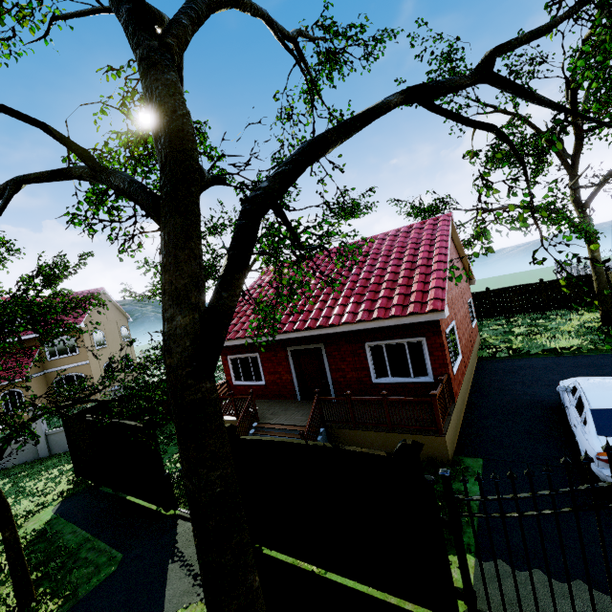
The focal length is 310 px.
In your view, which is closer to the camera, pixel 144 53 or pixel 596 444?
pixel 144 53

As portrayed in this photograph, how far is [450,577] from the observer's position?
14.4 feet

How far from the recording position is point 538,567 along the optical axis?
481cm

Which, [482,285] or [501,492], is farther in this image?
[482,285]

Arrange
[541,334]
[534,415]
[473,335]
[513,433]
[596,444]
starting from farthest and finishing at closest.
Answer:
1. [541,334]
2. [473,335]
3. [534,415]
4. [513,433]
5. [596,444]

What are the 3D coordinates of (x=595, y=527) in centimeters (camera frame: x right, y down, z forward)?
(494, 378, 523)

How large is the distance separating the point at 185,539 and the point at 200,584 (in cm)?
151

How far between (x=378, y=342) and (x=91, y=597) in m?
9.16

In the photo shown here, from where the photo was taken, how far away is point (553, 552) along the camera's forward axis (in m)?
4.98

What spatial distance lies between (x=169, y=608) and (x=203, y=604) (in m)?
0.65

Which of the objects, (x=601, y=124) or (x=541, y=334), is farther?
(x=541, y=334)

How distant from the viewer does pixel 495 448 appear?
7891mm

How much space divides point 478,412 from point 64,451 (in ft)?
61.1

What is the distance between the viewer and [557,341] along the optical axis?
1445cm

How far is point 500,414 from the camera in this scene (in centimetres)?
948

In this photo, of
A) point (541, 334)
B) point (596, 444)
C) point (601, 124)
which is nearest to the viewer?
point (601, 124)

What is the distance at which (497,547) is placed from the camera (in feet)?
17.3

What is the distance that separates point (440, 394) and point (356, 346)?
327cm

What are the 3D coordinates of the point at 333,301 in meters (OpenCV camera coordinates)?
(1.02, -0.16, 11.48)

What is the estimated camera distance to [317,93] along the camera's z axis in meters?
8.55

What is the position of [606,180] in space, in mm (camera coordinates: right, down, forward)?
(13852, -5792, 14094)

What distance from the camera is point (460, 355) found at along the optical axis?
11.2 meters

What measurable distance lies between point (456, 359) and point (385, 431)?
4.07 metres
